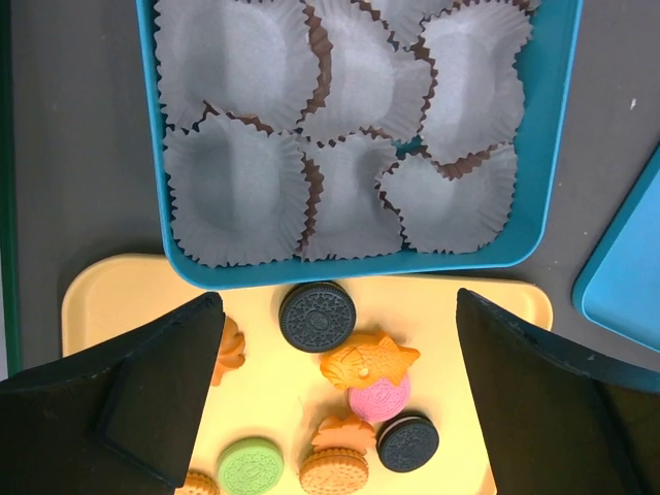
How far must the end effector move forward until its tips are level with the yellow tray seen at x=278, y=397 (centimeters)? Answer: Still 1.3 cm.
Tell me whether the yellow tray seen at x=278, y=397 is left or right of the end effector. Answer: Should be left.
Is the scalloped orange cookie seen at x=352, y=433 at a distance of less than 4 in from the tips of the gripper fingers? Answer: Nope.
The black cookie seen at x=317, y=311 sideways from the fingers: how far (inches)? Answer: My estimate is 0.5 in left.
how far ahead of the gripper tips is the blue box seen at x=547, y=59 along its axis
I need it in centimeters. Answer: Estimated 11.8 cm.
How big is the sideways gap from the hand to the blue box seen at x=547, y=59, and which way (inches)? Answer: It comes to 4.0 in right.
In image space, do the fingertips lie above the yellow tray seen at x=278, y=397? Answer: Yep.
